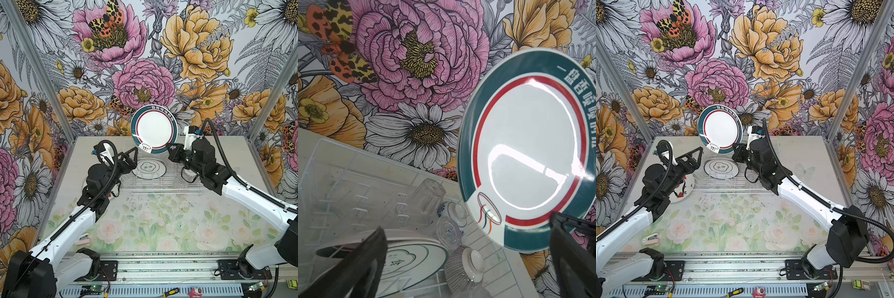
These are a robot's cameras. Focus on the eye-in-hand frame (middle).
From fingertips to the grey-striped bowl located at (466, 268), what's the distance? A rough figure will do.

About 36 cm straight-line.

